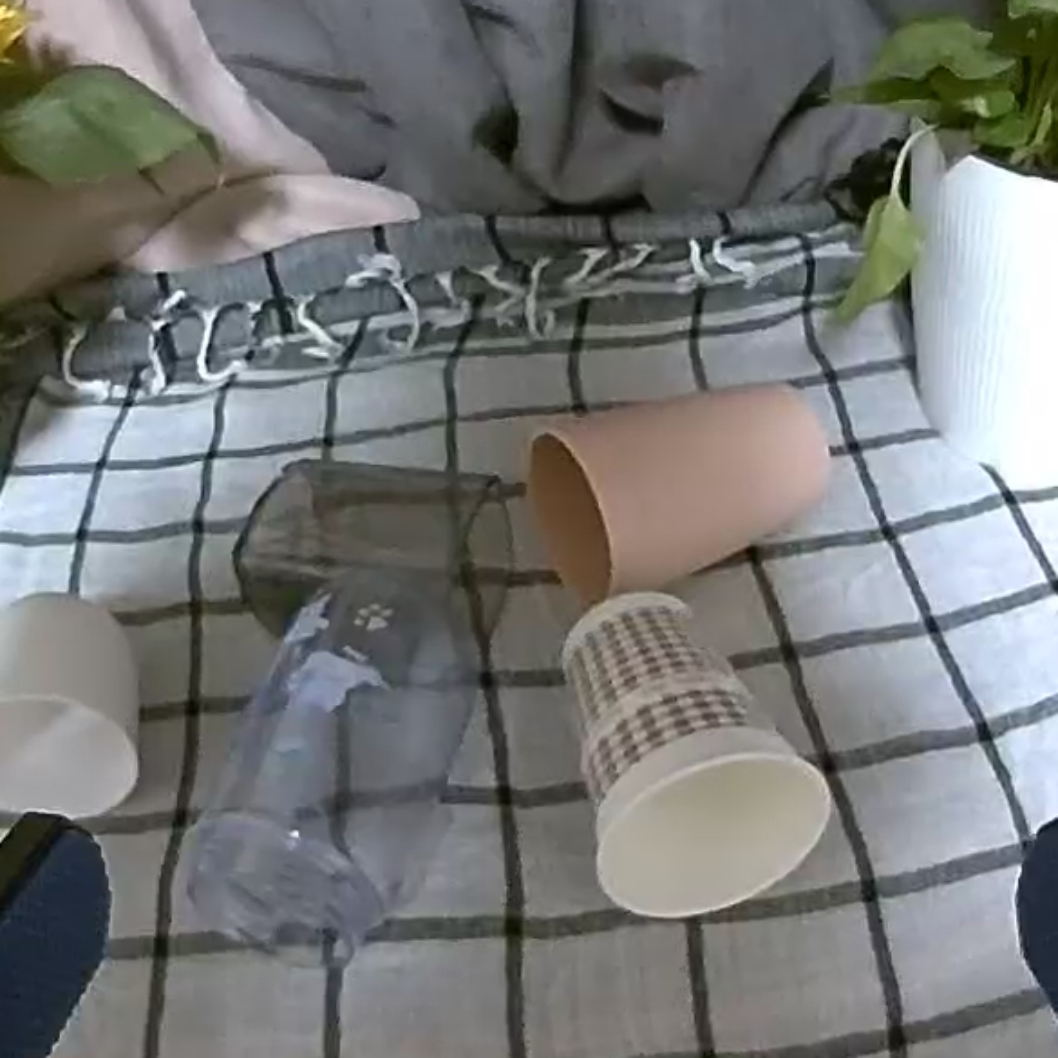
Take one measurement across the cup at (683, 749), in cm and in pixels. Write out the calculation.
Real span ≈ 5.8 cm
Edge pixels: (585, 767), (777, 734)
Apparent span = √((777 - 585)² + (767 - 734)²) = 195 px
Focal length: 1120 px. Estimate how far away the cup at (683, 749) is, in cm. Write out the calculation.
Depth = focal length · real span / apparent span = 1120 · 5.8 / 195 = 33.3 cm
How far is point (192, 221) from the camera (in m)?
0.594
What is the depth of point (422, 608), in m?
0.374
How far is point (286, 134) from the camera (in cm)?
60.3
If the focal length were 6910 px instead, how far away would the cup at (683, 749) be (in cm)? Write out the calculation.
Depth = focal length · real span / apparent span = 6910 · 5.8 / 195 = 205.5 cm
